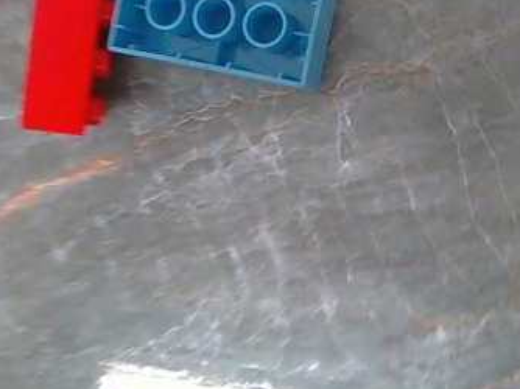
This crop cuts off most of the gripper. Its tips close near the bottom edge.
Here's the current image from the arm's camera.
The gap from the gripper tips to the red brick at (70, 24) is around 0.135 m.
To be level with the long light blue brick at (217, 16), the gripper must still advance 0.118 m.
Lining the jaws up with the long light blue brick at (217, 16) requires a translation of 0.019 m left and 0.029 m up.
